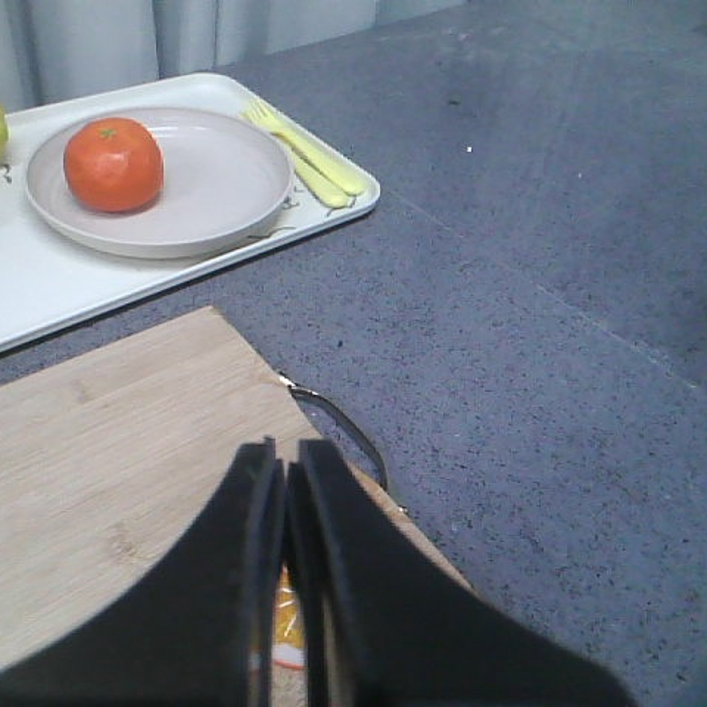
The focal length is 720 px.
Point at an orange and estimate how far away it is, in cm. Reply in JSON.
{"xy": [112, 155], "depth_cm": 50.0}
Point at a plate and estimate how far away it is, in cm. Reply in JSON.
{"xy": [227, 170], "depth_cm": 60.0}
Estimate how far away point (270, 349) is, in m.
0.448
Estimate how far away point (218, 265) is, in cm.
49.3
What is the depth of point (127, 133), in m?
0.511
